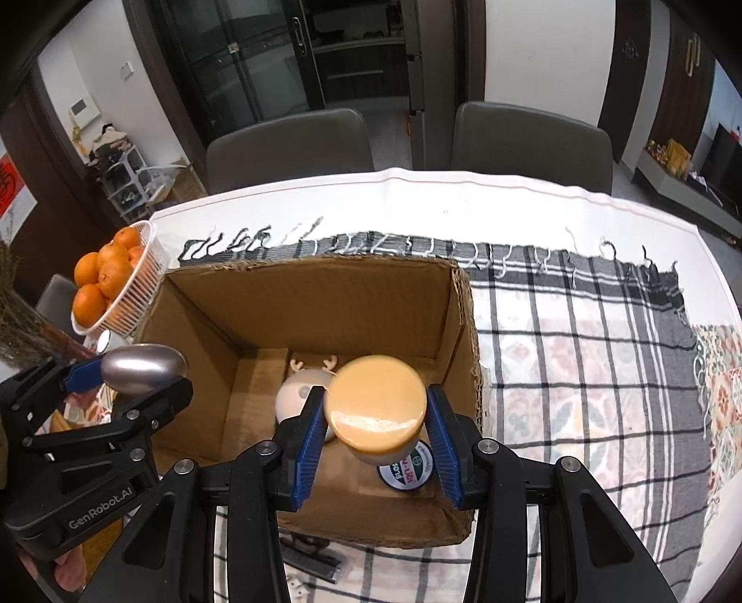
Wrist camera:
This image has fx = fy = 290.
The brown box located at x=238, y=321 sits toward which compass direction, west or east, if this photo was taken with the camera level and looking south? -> East.
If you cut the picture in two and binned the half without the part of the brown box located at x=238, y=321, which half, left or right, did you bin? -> Right.
